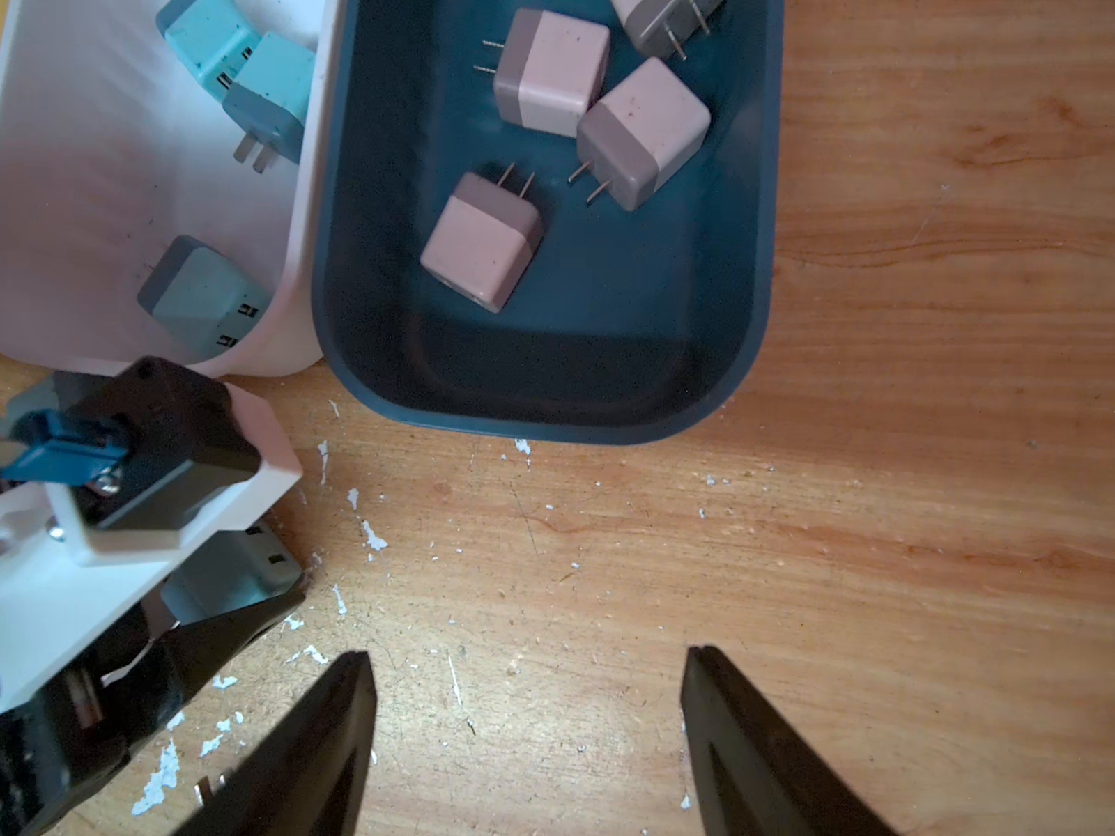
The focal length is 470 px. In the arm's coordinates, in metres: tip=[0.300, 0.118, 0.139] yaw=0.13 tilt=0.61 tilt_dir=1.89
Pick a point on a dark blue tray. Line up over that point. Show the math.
Dark blue tray: at (619, 346)
Where the gripper would land: (565, 562)
Gap right in the picture ≈ 0.025 m
Gap up in the picture ≈ 0.094 m
Picture right, in the arm's axes = (cos(yaw), sin(yaw)) = (cos(0.13), sin(0.13)) = (0.992, 0.130)
Picture up, in the arm's axes = (-sin(yaw), cos(yaw)) = (-0.130, 0.992)
Move = gap right × picture right + gap up × picture up = 0.025 × (0.992, 0.130) + 0.094 × (-0.130, 0.992) = (0.013, 0.096) m
New position = tip + move = (0.300, 0.118) + (0.013, 0.096) = (0.313, 0.214) m
Length of the move = √(0.013² + 0.096²) = 0.097 m
Lined up already (within 0.02 m)? 0.097 ≥ 0.02, so no
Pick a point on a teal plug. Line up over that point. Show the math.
Teal plug: at (210, 36)
Where the gripper would land: (565, 562)
Gap right in the picture ≈ -0.180 m
Gap up in the picture ≈ 0.243 m
Picture right, in the arm's axes = (cos(yaw), sin(yaw)) = (cos(0.13), sin(0.13)) = (0.992, 0.130)
Picture up, in the arm's axes = (-sin(yaw), cos(yaw)) = (-0.130, 0.992)
Move = gap right × picture right + gap up × picture up = -0.180 × (0.992, 0.130) + 0.243 × (-0.130, 0.992) = (-0.210, 0.218) m
New position = tip + move = (0.300, 0.118) + (-0.210, 0.218) = (0.090, 0.336) m
Length of the move = √((-0.210)² + 0.218²) = 0.303 m
Lined up already (within 0.02 m)? 0.303 ≥ 0.02, so no
